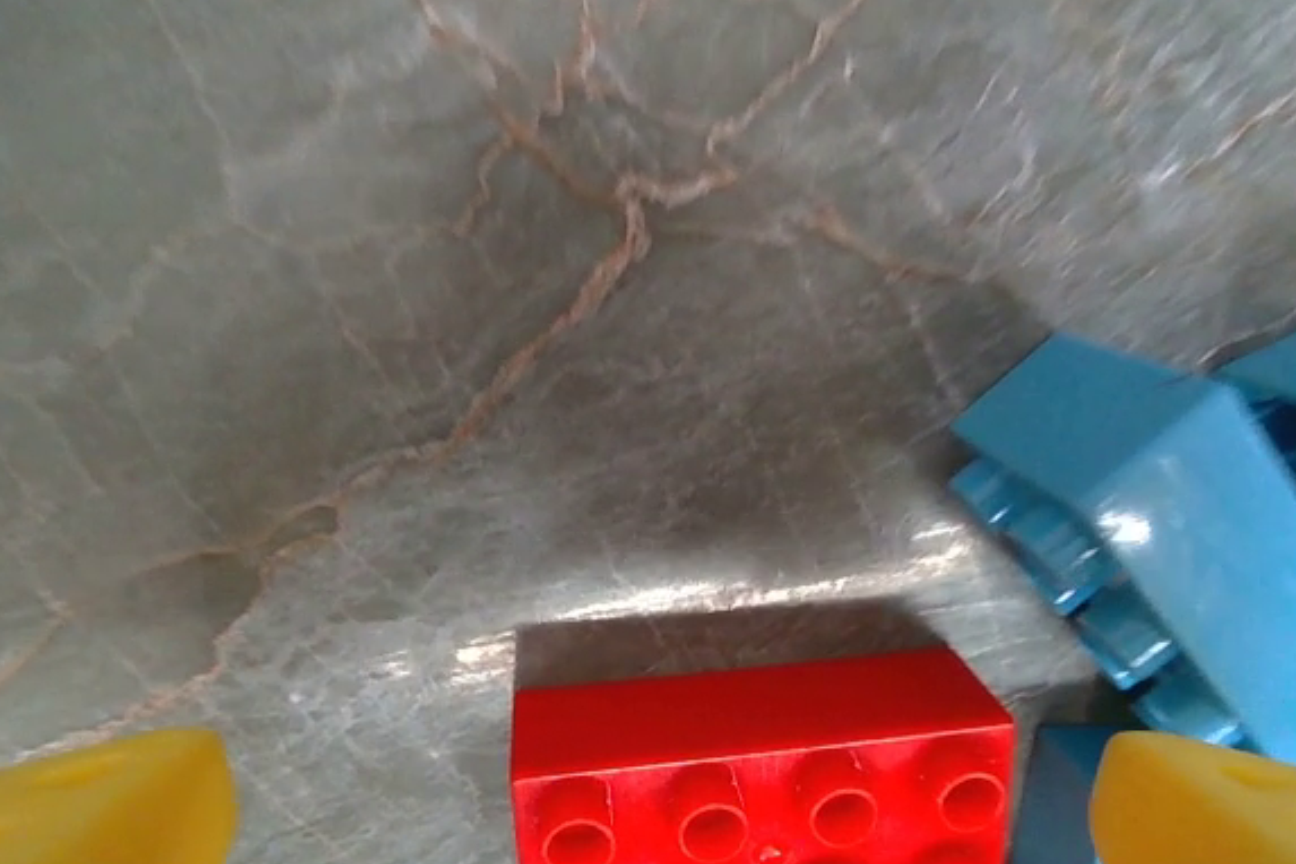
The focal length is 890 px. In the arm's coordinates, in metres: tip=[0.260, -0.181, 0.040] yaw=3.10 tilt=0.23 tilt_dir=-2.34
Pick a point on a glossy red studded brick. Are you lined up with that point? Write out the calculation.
Glossy red studded brick: at (763, 808)
Spot straight below the gripper: (627, 635)
Offset right in the image: about 0.015 m
Offset up in the image: about -0.015 m
Image right, in the arm's axes = (cos(yaw), sin(yaw)) = (cos(3.10), sin(3.10)) = (-0.999, 0.042)
Image up, in the arm's axes = (-sin(yaw), cos(yaw)) = (-0.042, -0.999)
Move = offset right * image right + offset up * image up = 0.015 * (-0.999, 0.042) + (-0.015) * (-0.042, -0.999) = (-0.014, 0.016) m
Goal = tip + move = (0.260, -0.181) + (-0.014, 0.016) = (0.246, -0.165) m
Length of the move = sqrt((-0.014)^2 + 0.016^2) = 0.021 m
Lined up (within 0.02 m)? 0.021 >= 0.02, so no
